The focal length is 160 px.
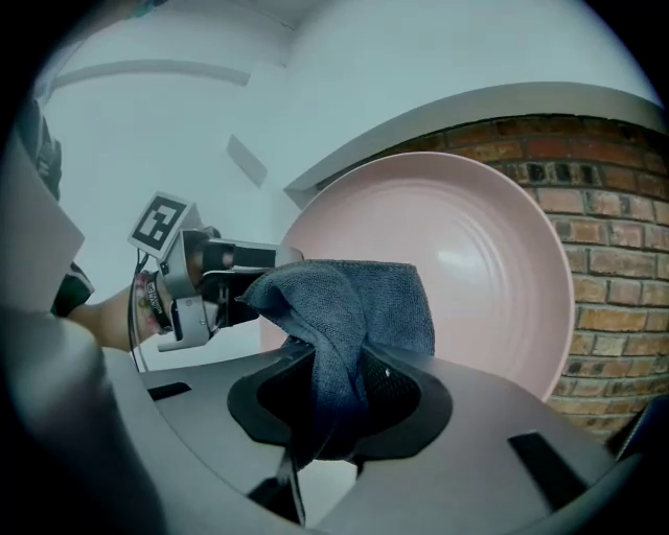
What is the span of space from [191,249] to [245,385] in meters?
0.139

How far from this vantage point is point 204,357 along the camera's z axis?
45.3 centimetres

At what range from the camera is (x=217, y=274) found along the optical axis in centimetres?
13.3

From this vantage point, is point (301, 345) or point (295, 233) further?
point (295, 233)

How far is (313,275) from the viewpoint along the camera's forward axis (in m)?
0.104

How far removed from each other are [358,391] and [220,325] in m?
0.170

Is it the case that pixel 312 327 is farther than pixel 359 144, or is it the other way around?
pixel 359 144

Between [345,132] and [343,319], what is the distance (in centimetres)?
41.8

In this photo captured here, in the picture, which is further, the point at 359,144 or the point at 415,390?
the point at 359,144

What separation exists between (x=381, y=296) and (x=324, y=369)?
62 mm

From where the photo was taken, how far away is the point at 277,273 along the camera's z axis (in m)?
0.107

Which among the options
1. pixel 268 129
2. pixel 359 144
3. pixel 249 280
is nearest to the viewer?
pixel 249 280

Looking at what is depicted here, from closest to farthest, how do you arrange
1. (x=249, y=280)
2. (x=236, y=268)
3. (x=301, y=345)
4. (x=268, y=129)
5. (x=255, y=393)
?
(x=255, y=393) < (x=301, y=345) < (x=236, y=268) < (x=249, y=280) < (x=268, y=129)

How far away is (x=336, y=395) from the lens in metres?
0.089

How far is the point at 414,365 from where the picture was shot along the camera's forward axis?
0.213 feet

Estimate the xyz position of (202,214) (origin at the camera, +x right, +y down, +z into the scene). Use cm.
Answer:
(-55.1, -21.1, 50.8)

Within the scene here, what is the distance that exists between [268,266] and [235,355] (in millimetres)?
621

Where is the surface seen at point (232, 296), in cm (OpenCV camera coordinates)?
(-12.7, 3.6, 16.8)

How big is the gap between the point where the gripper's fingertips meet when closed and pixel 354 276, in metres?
0.050

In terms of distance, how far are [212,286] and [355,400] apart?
7.14 inches

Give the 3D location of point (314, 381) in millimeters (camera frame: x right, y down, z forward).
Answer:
(-15, 76, 89)

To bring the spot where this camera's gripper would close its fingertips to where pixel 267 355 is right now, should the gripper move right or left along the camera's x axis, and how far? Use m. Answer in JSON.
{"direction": "left", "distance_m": 0.031}

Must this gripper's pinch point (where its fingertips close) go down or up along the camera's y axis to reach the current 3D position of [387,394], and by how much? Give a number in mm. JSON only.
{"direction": "down", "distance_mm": 20}

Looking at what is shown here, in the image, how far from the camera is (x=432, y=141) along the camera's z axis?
30.7 centimetres

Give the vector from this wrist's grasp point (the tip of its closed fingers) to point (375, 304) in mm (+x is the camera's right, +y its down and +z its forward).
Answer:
(34, -26, 1)

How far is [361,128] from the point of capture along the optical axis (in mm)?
285

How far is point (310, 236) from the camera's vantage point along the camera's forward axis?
193 mm
